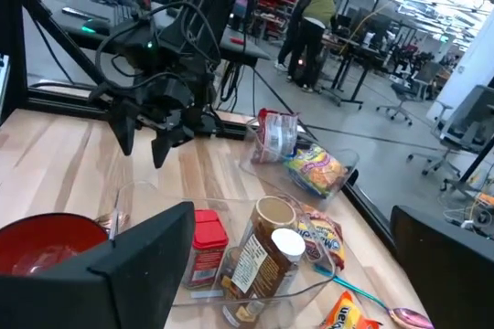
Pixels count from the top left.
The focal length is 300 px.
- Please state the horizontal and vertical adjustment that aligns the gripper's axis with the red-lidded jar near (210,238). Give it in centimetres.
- You'd move 8.1cm to the left and 15.8cm down.
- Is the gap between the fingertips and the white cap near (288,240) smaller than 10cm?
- No
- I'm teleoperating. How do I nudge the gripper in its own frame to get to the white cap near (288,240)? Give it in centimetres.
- It's 1.6cm to the right, 16.3cm down and 22.0cm forward.
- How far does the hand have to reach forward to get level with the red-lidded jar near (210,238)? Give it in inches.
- Around 8.6in to go.
